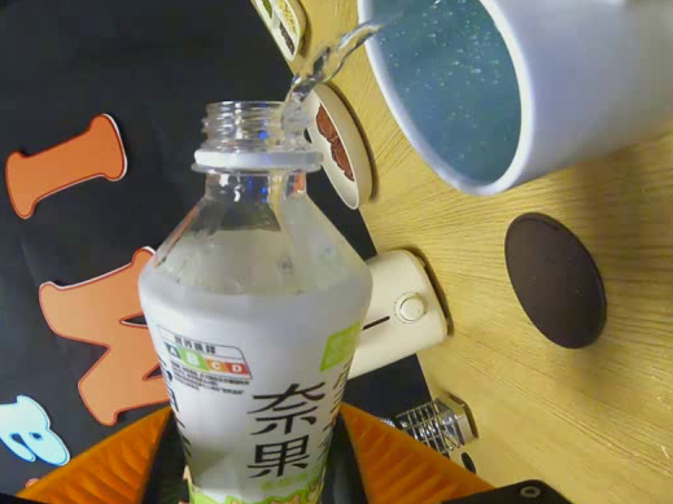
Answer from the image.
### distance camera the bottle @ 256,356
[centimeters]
8.9 centimetres, roughly.

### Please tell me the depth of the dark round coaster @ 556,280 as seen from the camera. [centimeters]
Roughly 23.8 centimetres from the viewpoint.

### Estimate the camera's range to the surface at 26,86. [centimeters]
About 71.2 centimetres.

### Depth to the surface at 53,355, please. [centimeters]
The depth is 72.8 centimetres.

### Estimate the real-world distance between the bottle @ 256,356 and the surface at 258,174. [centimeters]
Straight line: 4.7 centimetres.

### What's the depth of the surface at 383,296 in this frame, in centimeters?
Maybe 45.0 centimetres.

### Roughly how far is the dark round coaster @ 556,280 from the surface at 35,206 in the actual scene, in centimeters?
Around 90.4 centimetres, point to point.

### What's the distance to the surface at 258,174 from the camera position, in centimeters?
The depth is 9.3 centimetres.

